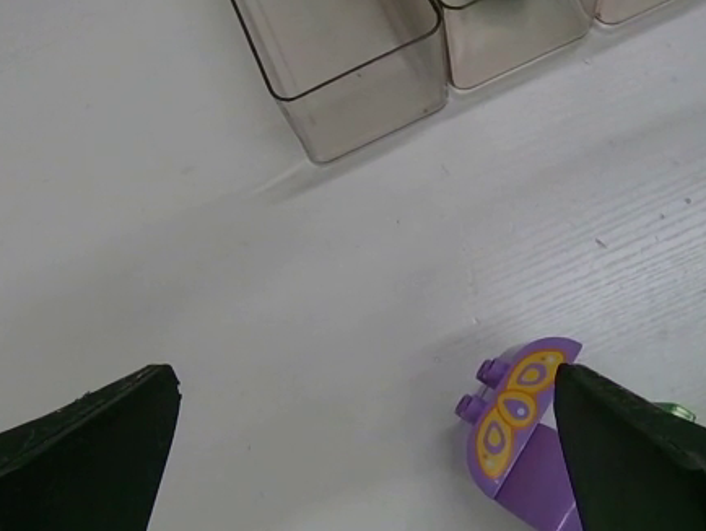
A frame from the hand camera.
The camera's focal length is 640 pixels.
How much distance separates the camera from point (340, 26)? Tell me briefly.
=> The z-distance from the camera to point (340, 26) is 34.5 cm.
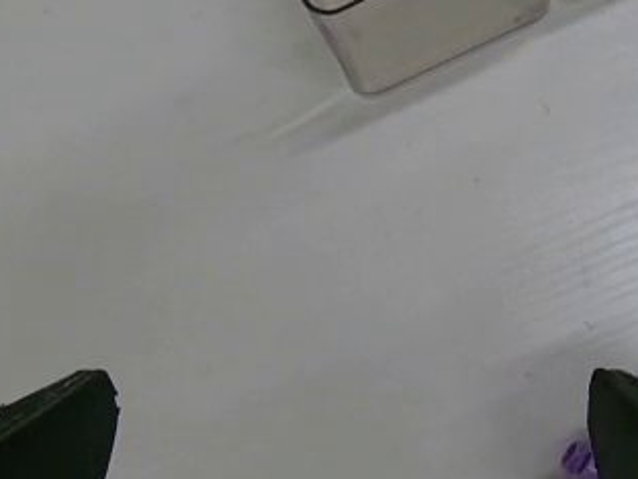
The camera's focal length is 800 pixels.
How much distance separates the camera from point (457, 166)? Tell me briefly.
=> The z-distance from the camera to point (457, 166) is 27.3 cm.
